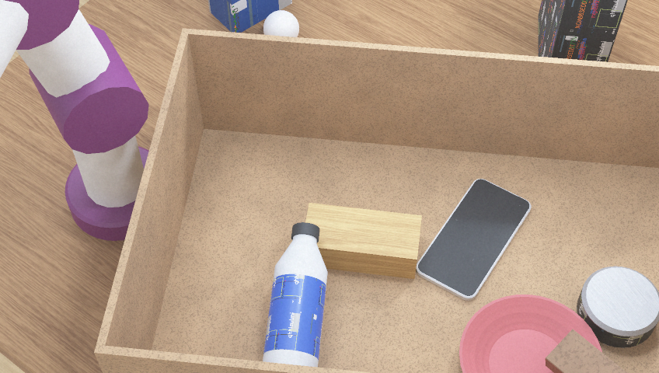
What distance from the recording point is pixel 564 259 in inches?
45.12

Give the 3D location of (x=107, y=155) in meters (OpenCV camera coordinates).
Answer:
(-0.235, -0.033, 1.074)

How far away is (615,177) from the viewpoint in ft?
3.98

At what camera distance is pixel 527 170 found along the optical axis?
121.9cm

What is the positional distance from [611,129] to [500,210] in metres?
0.16

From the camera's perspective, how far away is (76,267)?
114.6 centimetres

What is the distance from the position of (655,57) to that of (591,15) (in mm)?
231

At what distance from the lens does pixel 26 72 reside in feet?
4.32

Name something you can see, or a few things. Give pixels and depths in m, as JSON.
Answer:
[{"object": "bottle", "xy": [297, 301], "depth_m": 1.034}, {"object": "phone", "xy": [473, 239], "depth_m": 1.152}]

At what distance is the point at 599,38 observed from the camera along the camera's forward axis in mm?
1169

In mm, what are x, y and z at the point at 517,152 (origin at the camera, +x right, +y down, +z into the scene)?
(228, -41, 1227)

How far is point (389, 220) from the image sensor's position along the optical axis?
1.13 meters

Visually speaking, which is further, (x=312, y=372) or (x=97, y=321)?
(x=97, y=321)

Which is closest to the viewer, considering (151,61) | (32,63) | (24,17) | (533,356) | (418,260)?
(24,17)

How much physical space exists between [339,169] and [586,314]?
1.109ft

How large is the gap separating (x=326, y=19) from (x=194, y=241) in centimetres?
38.7

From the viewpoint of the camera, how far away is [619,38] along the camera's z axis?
1.35 metres

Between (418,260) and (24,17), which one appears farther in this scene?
(418,260)
